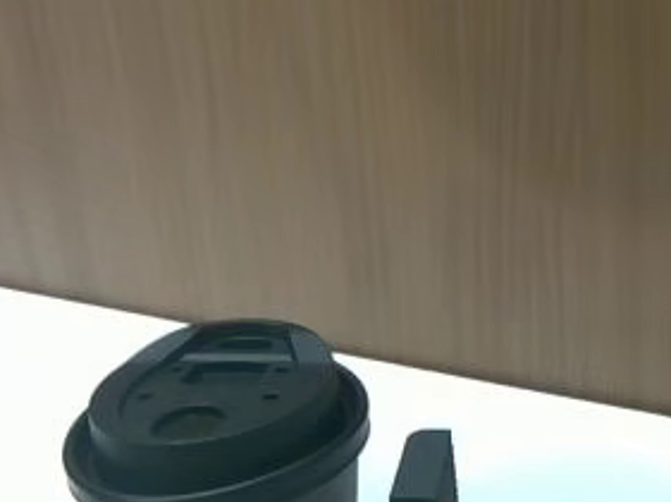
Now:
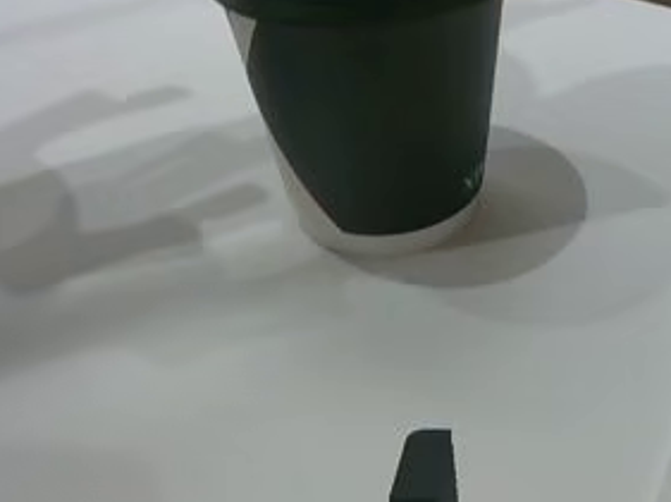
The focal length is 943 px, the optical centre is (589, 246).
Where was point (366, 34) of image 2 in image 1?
out of view
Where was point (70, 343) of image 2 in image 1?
out of view
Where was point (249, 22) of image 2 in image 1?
out of view
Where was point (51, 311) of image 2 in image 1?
out of view
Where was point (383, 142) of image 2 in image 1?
out of view
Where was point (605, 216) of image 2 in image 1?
out of view
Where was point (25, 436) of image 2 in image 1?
out of view
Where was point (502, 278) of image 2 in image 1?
out of view
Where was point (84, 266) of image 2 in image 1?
out of view
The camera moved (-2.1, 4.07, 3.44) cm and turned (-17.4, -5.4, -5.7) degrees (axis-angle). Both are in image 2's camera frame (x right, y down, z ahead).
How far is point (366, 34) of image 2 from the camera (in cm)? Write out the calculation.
In image 1: out of view, so can't triangulate
Depth by eye ~ 23.8 cm
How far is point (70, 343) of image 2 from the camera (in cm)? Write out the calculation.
In image 1: out of view, so can't triangulate
Depth by eye ~ 27.0 cm
